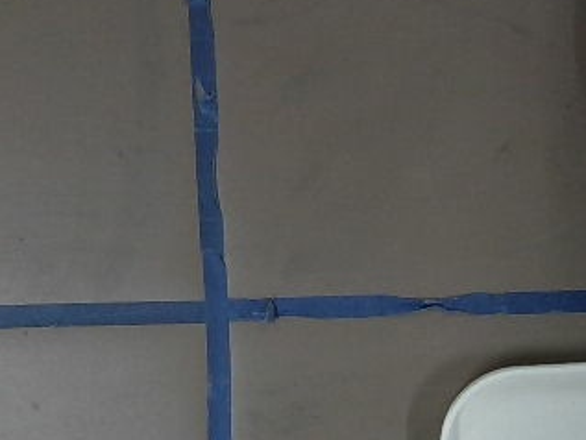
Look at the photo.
depth reading for point [252, 259]: 14.4 inches
depth at point [281, 50]: 14.1 inches
point [281, 50] / point [252, 259] distance: 3.4 inches
